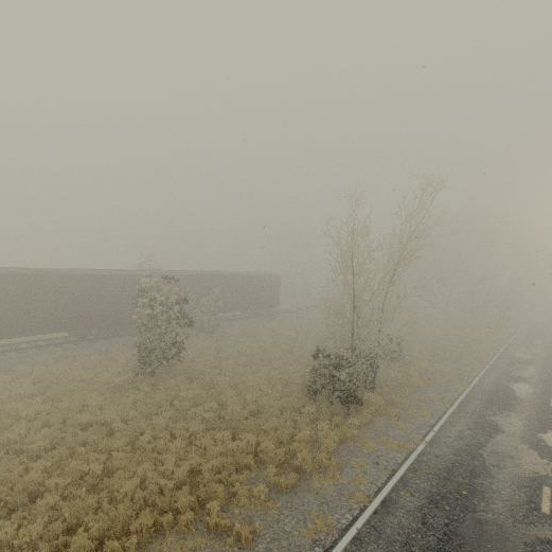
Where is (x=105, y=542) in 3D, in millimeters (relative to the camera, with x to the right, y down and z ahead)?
(-3934, 6166, 7321)

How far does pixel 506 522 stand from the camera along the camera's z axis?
8807mm

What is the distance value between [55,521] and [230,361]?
44.9 ft

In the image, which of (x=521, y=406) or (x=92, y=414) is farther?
(x=521, y=406)

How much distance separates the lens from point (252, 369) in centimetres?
2037

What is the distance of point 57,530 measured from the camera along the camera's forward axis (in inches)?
298

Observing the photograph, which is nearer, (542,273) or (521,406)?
(521,406)

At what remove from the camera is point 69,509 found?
25.9 ft

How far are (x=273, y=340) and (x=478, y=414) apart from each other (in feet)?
50.2

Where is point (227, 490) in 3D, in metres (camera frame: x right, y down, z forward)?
(-1.39, 6.07, 9.18)

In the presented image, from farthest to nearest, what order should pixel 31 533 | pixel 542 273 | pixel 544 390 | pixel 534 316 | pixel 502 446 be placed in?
1. pixel 542 273
2. pixel 534 316
3. pixel 544 390
4. pixel 502 446
5. pixel 31 533

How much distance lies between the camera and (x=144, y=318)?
19296mm

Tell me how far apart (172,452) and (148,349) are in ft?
22.8

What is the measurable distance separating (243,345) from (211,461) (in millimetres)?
16406

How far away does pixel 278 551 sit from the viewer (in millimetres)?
7649

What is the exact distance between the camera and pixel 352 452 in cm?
1214

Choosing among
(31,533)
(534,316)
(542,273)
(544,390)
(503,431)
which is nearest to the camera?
(31,533)

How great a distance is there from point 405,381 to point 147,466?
14.8 metres

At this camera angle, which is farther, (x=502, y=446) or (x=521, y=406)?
(x=521, y=406)

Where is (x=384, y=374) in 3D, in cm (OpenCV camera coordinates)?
(648, 604, 2042)

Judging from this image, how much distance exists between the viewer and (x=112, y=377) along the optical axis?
17.3m

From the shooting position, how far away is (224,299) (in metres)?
31.8
